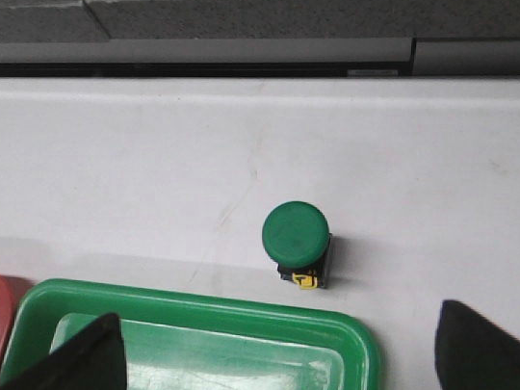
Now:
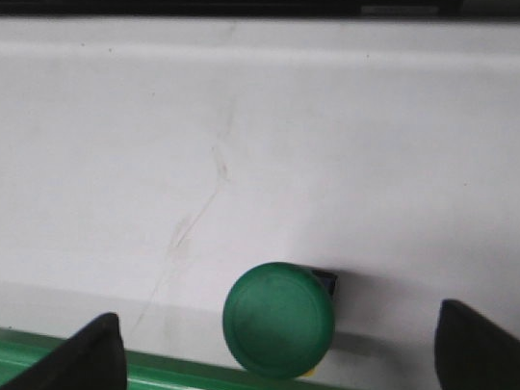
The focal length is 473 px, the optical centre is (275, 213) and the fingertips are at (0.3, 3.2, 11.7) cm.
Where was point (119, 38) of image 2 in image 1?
[185, 91]
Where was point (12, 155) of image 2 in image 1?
[105, 167]
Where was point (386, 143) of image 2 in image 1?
[365, 154]
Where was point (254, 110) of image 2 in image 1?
[276, 135]
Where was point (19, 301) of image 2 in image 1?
[108, 265]
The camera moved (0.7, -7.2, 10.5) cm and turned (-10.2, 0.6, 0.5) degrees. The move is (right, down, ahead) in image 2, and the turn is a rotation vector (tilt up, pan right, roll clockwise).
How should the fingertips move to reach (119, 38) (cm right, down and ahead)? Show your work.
In image 1: (185, 91)
Lens distortion: small
With the camera's turn undone = (185, 91) rotated by (10.2, -0.6, -0.5) degrees = (172, -4)
Shift in x = 172 - 119 = 53 px
Pixels from centre = 172 - 275 = -103 px
Depth = (focal length * move right - pixels from centre * move ahead) / shift = (473 * 0.7 - (-103) * 10.5) / 53 = (331.1 - (-1081.5)) / 53 = 1412.6 / 53 = 26.7 cm
Right of the camera = (x - centre x) * depth / focal length = (119 - 275) * 26.7 / 473 = -8.8 cm
Down from the camera = (y - centre y) * depth / focal length = (38 - 213) * 26.7 / 473 = -9.9 cm
Offset = (right, down, depth) - fingertips = (-8.8, -9.9, 26.7) - (0.3, 3.2, 11.7) = (-9.1, -13.1, 15.0) cm
Would the fingertips close on that exact spot? no
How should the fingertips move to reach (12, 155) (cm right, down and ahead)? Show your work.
In image 1: (105, 167)
Lens distortion: small
With the camera's turn undone = (105, 167) rotated by (10.2, -0.6, -0.5) degrees = (93, 81)
Shift in x = 93 - 12 = 81 px
Pixels from centre = 93 - 275 = -182 px
Depth = (focal length * move right - pixels from centre * move ahead) / shift = (473 * 0.7 - (-182) * 10.5) / 81 = (331.1 - (-1911)) / 81 = 2242.1 / 81 = 27.7 cm
Right of the camera = (x - centre x) * depth / focal length = (12 - 275) * 27.7 / 473 = -15.4 cm
Down from the camera = (y - centre y) * depth / focal length = (155 - 213) * 27.7 / 473 = -3.4 cm
Offset = (right, down, depth) - fingertips = (-15.4, -3.4, 27.7) - (0.3, 3.2, 11.7) = (-15.7, -6.6, 16.0) cm
Would the fingertips close on that exact spot? no
